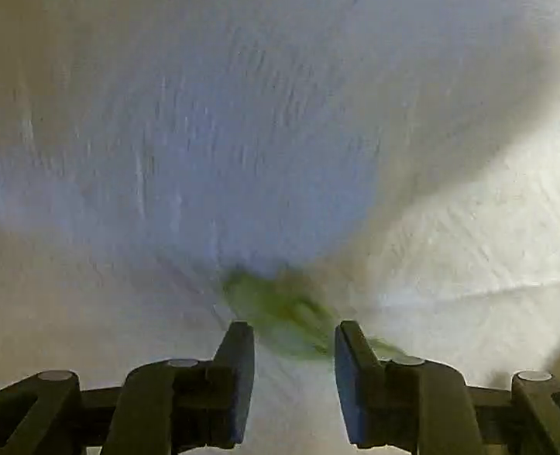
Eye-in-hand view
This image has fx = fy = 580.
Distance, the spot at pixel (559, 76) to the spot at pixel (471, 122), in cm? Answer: 4.6cm
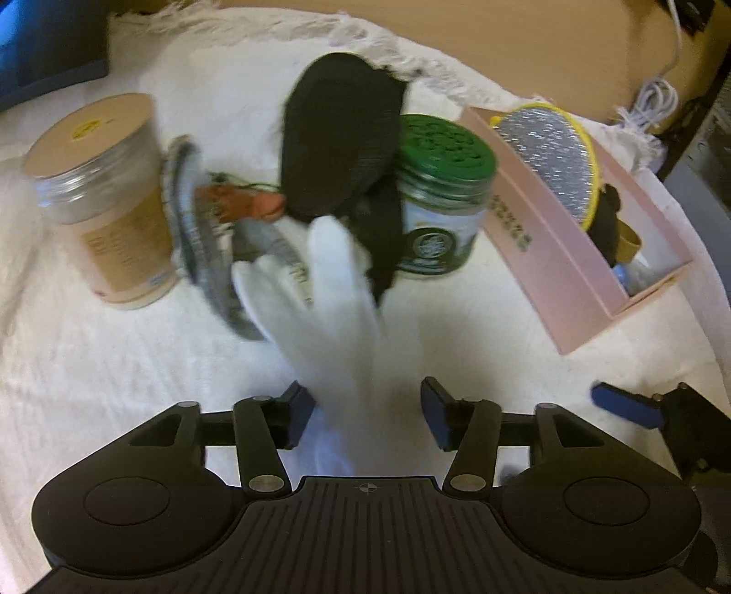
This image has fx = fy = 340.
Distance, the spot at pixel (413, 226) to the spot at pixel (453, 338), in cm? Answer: 7.3cm
